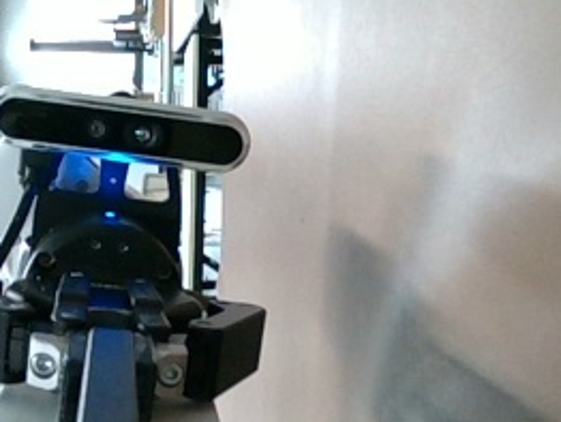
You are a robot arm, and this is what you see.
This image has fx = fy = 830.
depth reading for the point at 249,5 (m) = 1.077
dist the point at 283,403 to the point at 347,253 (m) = 0.271
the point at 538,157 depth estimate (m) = 0.311
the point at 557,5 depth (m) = 0.300
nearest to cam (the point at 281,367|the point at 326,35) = point at 326,35
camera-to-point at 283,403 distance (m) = 0.789
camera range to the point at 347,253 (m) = 0.571
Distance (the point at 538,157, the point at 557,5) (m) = 0.052
